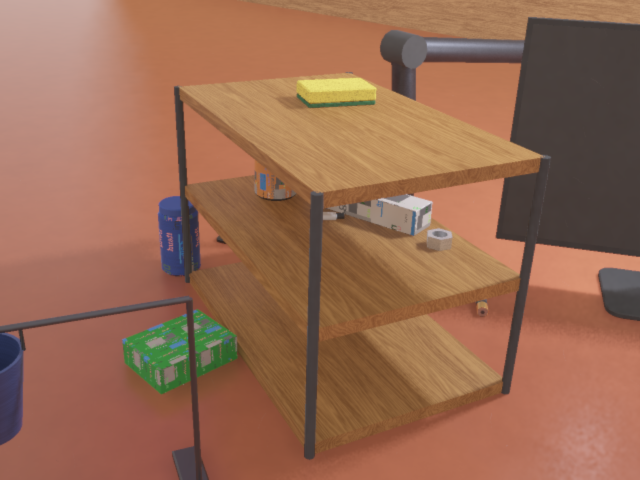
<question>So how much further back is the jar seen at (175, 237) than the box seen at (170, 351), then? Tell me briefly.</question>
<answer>23.6 cm, approximately.</answer>
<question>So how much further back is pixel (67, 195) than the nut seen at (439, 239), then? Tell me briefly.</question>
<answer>60.4 cm, approximately.</answer>
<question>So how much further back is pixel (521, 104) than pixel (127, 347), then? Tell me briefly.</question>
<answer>15.2 cm, approximately.</answer>
